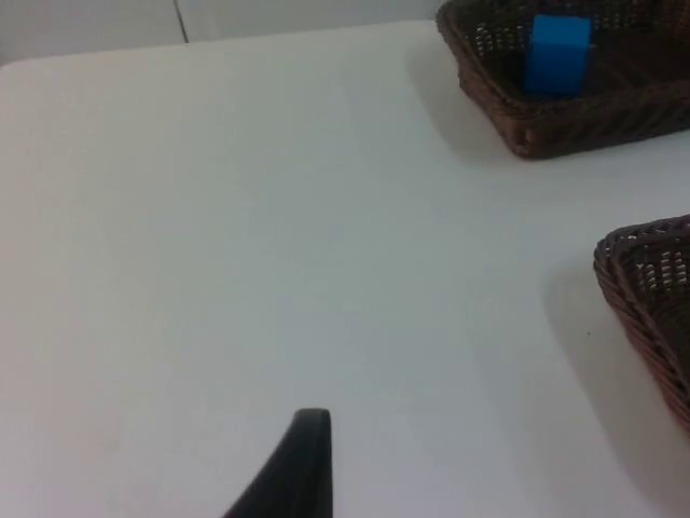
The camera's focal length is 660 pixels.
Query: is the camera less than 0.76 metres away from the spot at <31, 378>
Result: Yes.
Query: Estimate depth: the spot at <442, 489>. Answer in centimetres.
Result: Around 40 centimetres.
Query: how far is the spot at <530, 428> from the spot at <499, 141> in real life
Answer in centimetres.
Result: Around 29 centimetres.
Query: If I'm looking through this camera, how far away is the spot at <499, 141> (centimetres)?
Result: Around 61 centimetres.
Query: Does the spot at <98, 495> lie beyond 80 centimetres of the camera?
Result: No.
